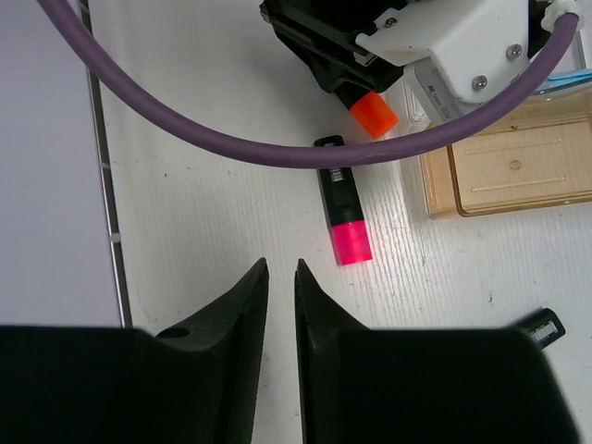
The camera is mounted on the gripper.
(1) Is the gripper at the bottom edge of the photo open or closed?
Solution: Slightly open
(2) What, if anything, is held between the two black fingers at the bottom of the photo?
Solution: Nothing visible
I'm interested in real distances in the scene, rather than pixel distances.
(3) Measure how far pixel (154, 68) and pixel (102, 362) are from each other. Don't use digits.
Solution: thirty-four centimetres
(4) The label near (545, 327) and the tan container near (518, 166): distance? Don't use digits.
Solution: thirteen centimetres
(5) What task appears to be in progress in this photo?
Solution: Robotic equipment appears to be picking up marker-like objects from a white surface.
